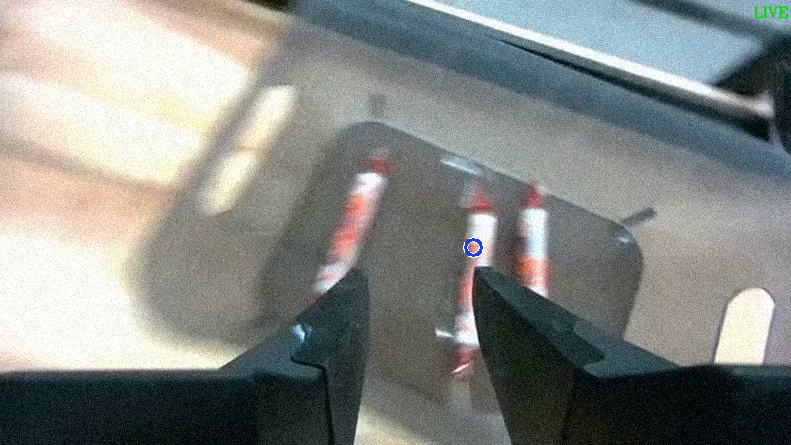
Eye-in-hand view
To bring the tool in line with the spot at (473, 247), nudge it right.
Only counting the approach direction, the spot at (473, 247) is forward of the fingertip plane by 9 centimeters.
